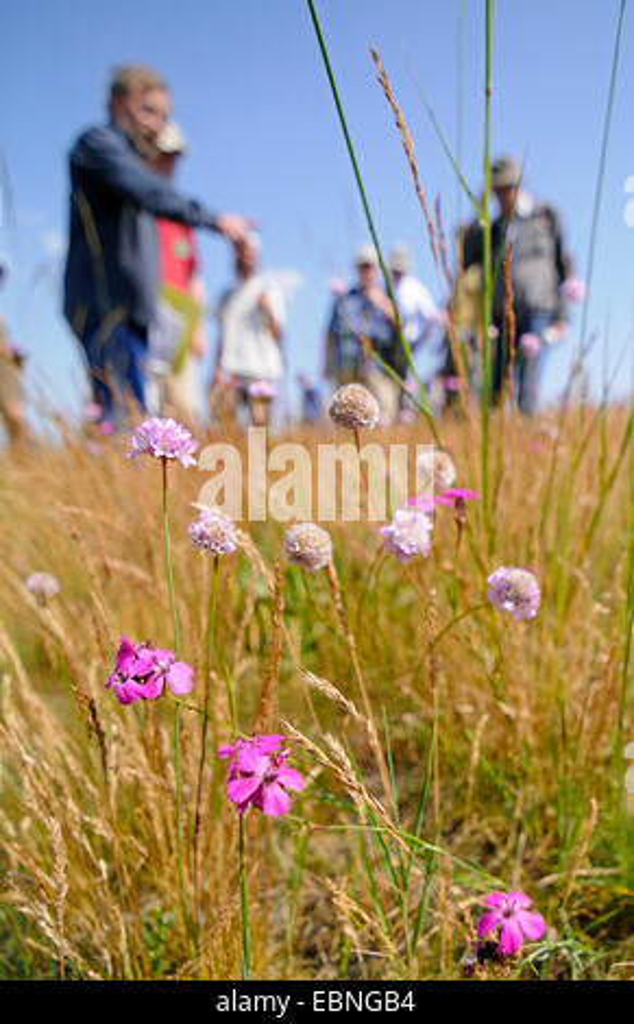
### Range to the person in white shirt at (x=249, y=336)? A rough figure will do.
I'd estimate 440 cm.

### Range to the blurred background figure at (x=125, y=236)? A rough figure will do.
I'd estimate 304 cm.

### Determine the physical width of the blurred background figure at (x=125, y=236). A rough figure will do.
Somewhere near 59 cm.

